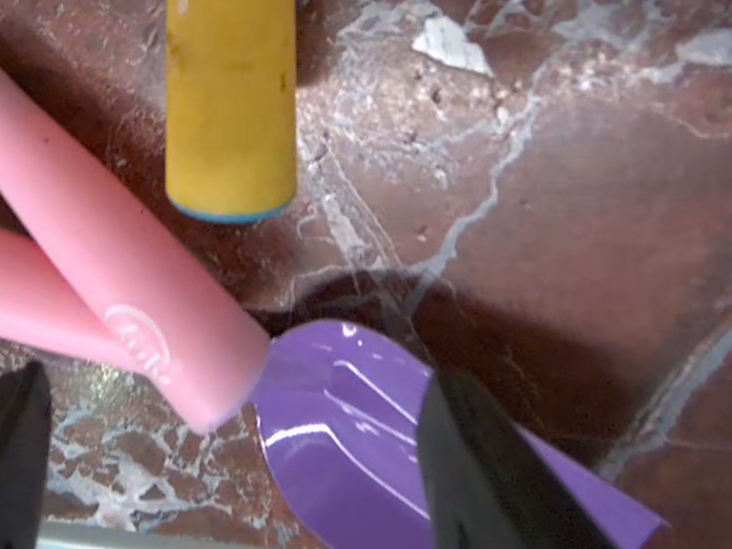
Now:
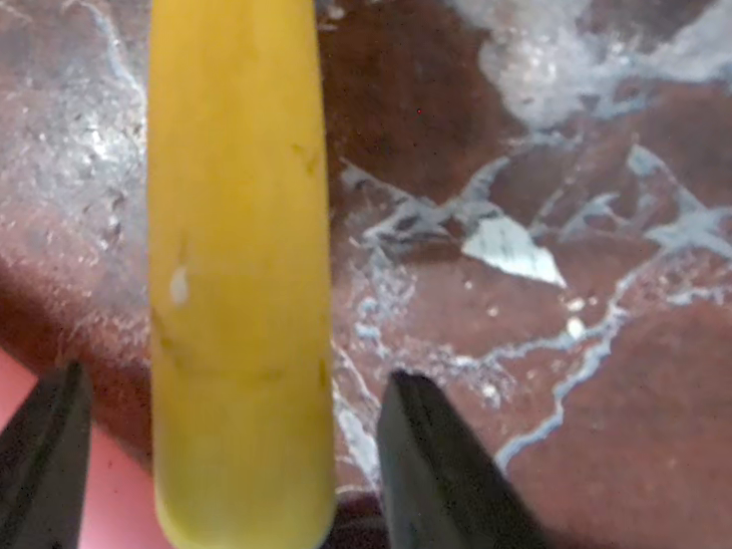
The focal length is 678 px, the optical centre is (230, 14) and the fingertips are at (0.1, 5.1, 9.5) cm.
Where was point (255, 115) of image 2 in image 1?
out of view
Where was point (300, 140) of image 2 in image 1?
out of view
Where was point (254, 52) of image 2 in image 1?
out of view
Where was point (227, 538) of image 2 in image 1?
[211, 189]
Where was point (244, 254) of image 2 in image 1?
out of view
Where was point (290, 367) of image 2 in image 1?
[258, 63]
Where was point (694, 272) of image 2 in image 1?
[592, 62]
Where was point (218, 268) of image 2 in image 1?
out of view
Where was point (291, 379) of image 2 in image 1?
[258, 72]
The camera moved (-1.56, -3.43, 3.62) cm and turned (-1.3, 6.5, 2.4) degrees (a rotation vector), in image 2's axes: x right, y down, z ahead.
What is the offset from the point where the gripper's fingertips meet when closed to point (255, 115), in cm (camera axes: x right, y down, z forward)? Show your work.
Same point in image 1: out of view, so can't triangulate
Estimated depth ≈ 8.1 cm
Right of the camera = (x − centre x) × depth ÷ focal length = (255 − 230) × 8.1 ÷ 678 = 0.3 cm
Down from the camera = (y − centre y) × depth ÷ focal length = (115 − 14) × 8.1 ÷ 678 = 1.2 cm
From the fingertips = (right, down, depth) − fingertips = (0.3, 1.2, 8.1) − (0.1, 5.1, 9.5) = (0.2, -3.9, -1.4) cm
Between the fingers? no
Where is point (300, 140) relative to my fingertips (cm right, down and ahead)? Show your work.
Same point in image 1: out of view, so can't triangulate
Estimated depth ≈ 8.3 cm
Right of the camera = (x − centre x) × depth ÷ focal length = (300 − 230) × 8.3 ÷ 678 = 0.9 cm
Down from the camera = (y − centre y) × depth ÷ focal length = (140 − 14) × 8.3 ÷ 678 = 1.5 cm
From the fingertips = (right, down, depth) − fingertips = (0.9, 1.5, 8.3) − (0.1, 5.1, 9.5) = (0.8, -3.6, -1.2) cm
Between the fingers? no
